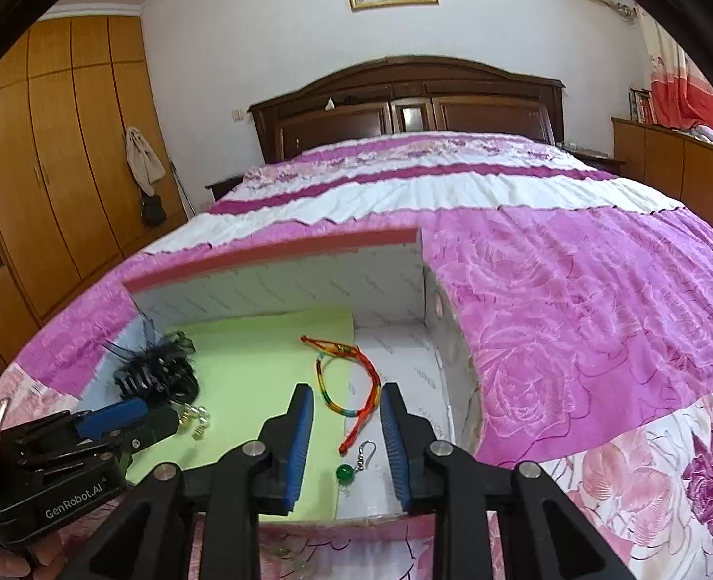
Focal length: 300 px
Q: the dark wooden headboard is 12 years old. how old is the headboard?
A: the headboard is 12 years old.
Q: Tell me the distance from the camera to the dark wooden headboard near (x=407, y=103). (in m)
A: 1.54 m
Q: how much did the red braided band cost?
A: can't tell from the photo
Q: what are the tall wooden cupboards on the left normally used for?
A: they're normally used for storing clothes and other household things.
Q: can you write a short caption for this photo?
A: a gripper reaches toward an open box of small accessories in a bedroom.
